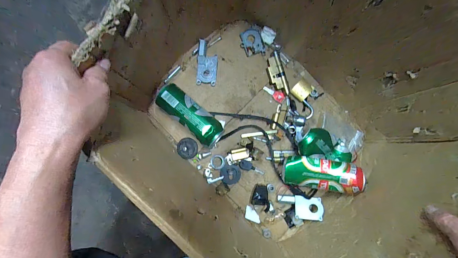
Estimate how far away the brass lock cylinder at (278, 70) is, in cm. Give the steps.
Endpoints: (275, 50), (286, 95)
Physical size ≈ 11.7 cm
Apparent size = √((286 - 275)² + (95 - 50)²) = 46 px
Focal length ≈ 220 px
Depth = focal length · physical size / apparent size = 220 · 11.7 / 46 = 56.0 cm
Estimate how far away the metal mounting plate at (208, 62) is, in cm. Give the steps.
Endpoints: (203, 39), (200, 84)
Physical size ≈ 11.2 cm
Apparent size = √((203 - 200)² + (84 - 39)²) = 45 px
Depth = focal length · physical size / apparent size = 220 · 11.2 / 45 = 54.8 cm
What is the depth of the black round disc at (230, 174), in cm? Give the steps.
Endpoints: (219, 174), (241, 174)
Physical size ≈ 5.2 cm
Apparent size = 241 - 219 = 22 px
Depth = focal length · physical size / apparent size = 220 · 5.2 / 22 = 52.0 cm
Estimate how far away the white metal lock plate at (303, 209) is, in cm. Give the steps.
Endpoints: (277, 201), (323, 205)
Physical size ≈ 10.6 cm
Apparent size = √((323 - 277)² + (205 - 201)²) = 46 px
Depth = focal length · physical size / apparent size = 220 · 10.6 / 46 = 50.7 cm
